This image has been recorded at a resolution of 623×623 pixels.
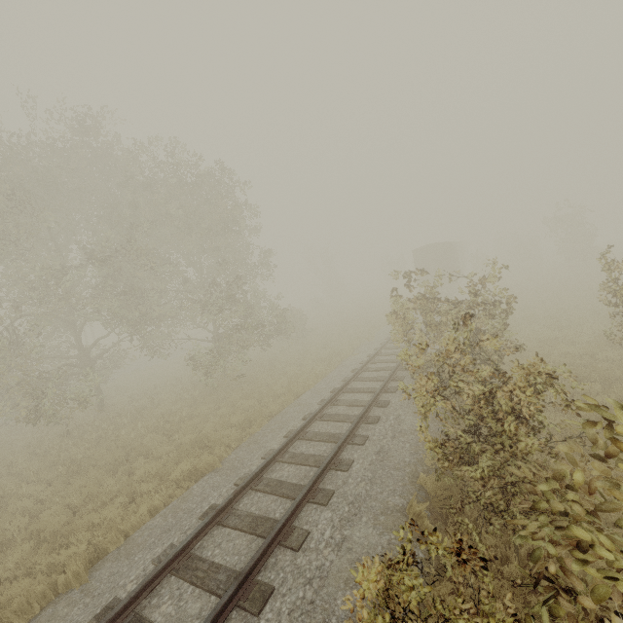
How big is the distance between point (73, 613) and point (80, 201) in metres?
15.7

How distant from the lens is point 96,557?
698cm

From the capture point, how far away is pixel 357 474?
6812 mm

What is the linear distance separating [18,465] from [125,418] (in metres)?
3.60

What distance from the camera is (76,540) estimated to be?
22.9 ft

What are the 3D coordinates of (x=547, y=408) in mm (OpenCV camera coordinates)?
(6702, 2750, 8844)

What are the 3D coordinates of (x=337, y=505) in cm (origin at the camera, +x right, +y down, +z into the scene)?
(50, 376, 603)

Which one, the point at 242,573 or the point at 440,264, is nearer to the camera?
the point at 242,573

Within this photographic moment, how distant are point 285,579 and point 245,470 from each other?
3.36 meters

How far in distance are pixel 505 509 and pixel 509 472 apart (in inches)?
30.7

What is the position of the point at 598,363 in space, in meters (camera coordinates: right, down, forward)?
(9.71, 1.76, 10.55)

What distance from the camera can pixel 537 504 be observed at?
2988mm

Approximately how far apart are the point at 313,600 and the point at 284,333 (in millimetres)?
15145

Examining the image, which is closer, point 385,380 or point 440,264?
point 385,380

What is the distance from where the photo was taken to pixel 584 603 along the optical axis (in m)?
2.24

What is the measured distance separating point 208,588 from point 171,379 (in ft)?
54.5

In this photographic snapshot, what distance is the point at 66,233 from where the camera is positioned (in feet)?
52.7

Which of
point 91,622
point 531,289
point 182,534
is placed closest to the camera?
point 91,622

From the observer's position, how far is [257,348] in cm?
2361

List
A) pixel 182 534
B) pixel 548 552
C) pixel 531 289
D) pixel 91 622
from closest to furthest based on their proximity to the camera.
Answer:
pixel 548 552, pixel 91 622, pixel 182 534, pixel 531 289

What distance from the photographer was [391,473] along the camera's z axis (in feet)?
22.4
